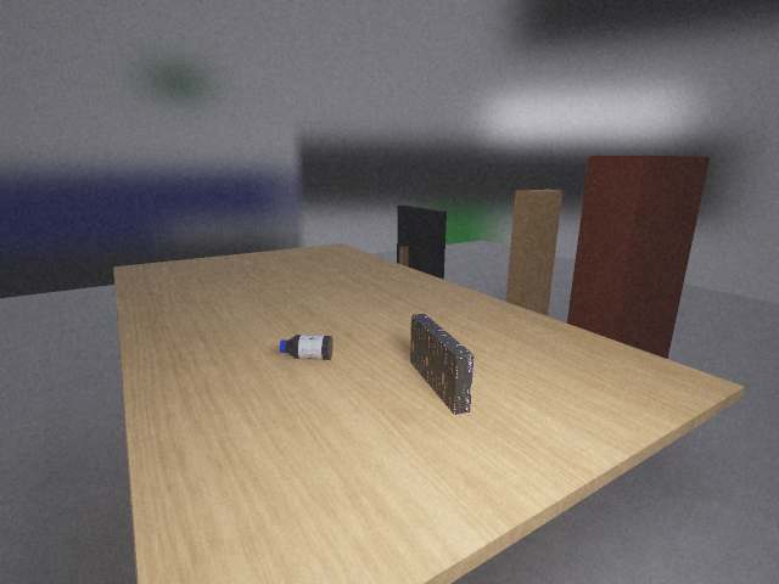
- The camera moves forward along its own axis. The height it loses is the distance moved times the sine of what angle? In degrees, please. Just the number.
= 17
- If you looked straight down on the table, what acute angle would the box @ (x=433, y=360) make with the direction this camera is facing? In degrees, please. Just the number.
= 18
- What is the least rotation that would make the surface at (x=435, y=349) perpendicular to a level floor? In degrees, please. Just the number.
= 0
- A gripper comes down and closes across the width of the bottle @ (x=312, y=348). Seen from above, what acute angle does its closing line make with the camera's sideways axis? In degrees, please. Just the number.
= 86
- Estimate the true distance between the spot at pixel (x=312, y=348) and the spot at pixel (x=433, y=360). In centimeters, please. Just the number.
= 28.2
